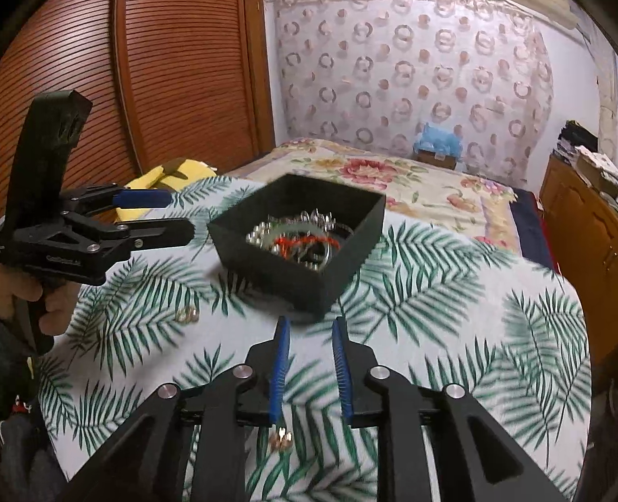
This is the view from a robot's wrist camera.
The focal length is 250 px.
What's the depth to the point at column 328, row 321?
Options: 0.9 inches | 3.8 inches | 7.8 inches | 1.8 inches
7.8 inches
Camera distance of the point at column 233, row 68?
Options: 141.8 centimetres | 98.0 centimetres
98.0 centimetres
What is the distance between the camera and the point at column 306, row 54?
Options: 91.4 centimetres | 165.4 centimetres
165.4 centimetres
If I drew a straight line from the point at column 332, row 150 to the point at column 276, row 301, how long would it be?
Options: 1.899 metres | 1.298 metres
1.298 metres
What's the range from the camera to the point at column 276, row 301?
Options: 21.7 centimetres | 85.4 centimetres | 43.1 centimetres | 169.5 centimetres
21.7 centimetres
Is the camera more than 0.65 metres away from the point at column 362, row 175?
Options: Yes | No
Yes
